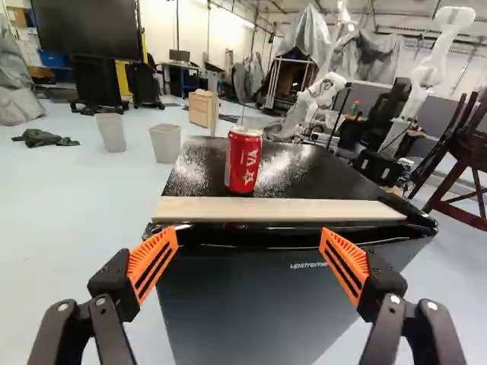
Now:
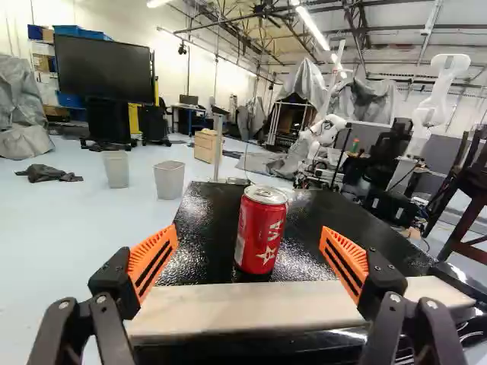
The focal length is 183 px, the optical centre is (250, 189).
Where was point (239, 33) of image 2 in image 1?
out of view
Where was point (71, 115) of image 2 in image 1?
[57, 76]
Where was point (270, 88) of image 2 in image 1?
[270, 41]
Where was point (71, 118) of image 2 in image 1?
[57, 79]
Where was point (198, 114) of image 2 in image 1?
[190, 73]
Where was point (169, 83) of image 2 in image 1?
[157, 36]
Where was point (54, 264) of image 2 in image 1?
[67, 220]
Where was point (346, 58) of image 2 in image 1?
[355, 7]
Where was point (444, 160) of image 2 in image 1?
[438, 123]
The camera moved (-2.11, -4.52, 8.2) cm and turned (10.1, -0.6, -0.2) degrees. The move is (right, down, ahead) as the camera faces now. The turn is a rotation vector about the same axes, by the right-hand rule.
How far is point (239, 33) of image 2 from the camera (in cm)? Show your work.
Same point in image 1: out of view, so can't triangulate
Estimated depth ≈ 675.5 cm
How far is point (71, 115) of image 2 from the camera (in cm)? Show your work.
Same point in image 1: (57, 76)
Lens distortion: too large to triangulate
Estimated depth ≈ 434.9 cm
